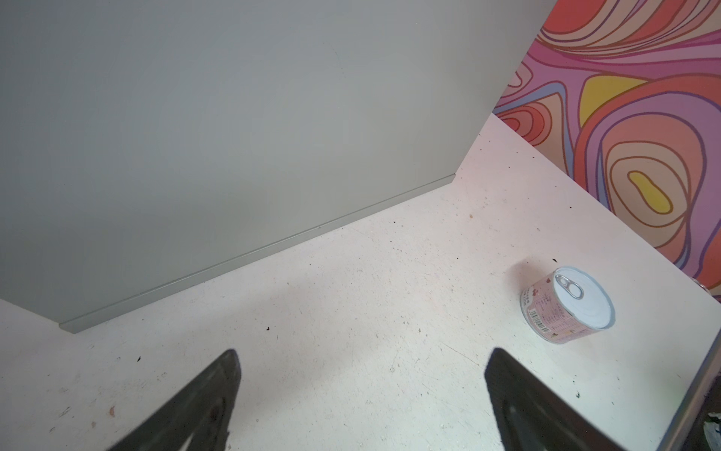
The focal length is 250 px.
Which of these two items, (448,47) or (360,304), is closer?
(448,47)

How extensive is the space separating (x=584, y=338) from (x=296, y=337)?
0.380 metres

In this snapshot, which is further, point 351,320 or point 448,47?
point 351,320

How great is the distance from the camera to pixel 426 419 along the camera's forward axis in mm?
256

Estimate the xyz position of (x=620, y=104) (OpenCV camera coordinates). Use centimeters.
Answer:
(51.7, -21.8, 50.5)

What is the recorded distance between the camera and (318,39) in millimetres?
171

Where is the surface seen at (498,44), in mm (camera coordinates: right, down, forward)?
(145, -176, 271)

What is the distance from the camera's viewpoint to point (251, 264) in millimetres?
314

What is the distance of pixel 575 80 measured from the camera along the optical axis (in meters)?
0.556

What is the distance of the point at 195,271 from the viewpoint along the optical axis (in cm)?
27.5

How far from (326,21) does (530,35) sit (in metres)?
0.259

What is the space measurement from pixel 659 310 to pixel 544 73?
19.97 inches

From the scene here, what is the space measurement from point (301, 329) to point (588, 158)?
0.698 metres

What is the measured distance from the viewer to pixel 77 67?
0.401 ft

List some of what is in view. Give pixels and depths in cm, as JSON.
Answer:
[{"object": "pink can", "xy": [567, 304], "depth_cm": 29.3}, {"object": "floor", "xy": [351, 273], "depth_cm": 33.3}]

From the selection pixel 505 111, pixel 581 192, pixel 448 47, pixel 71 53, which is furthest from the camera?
pixel 505 111

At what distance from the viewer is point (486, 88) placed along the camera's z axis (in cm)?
31.7

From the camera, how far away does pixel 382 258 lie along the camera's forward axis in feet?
1.164
